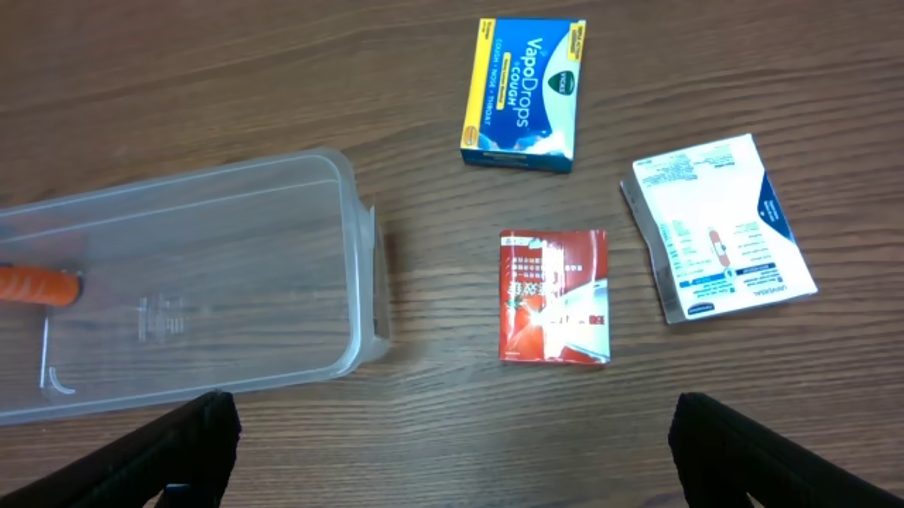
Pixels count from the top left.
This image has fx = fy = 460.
the container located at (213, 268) left-right offset from the gripper axis - 193 millimeters left.
fingertip distance (the white box located at (718, 229)) - 258 millimeters.
fingertip plane to the container - 260 millimeters.
the red box located at (555, 297) lateral side vs the fingertips - Right.
